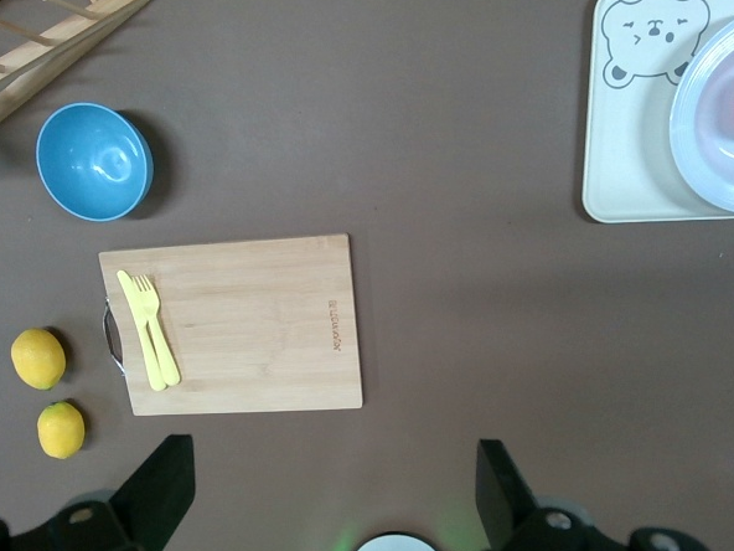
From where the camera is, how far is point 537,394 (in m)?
0.649

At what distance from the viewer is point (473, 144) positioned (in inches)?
22.92

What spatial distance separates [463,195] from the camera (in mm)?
597

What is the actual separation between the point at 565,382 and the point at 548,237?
20.0cm

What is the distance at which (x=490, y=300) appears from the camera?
0.624 meters

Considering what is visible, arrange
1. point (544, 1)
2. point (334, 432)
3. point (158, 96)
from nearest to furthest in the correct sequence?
point (544, 1) → point (158, 96) → point (334, 432)

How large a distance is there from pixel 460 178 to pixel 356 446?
397mm

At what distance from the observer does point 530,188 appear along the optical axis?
1.935 feet

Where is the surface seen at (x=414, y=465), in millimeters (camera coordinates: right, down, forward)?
(69, 274, 686)

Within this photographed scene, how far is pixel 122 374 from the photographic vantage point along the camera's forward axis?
68.0 cm

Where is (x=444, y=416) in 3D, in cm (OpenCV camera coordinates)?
(10.8, 19.6, 66.5)

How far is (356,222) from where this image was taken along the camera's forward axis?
611 mm

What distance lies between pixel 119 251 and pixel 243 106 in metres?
0.250

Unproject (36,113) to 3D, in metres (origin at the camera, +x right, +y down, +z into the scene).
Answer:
(-0.419, -0.205, 0.606)

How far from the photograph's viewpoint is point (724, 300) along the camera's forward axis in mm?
604

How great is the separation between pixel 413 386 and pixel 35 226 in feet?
1.817

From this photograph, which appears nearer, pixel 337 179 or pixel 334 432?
pixel 337 179

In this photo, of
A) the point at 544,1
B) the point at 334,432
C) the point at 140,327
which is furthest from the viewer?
the point at 334,432

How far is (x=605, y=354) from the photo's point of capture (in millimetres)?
630

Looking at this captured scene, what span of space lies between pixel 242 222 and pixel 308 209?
0.288 feet

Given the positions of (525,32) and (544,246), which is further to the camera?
(544,246)

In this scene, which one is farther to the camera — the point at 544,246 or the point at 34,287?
the point at 34,287

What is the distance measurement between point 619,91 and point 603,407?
40.4 cm
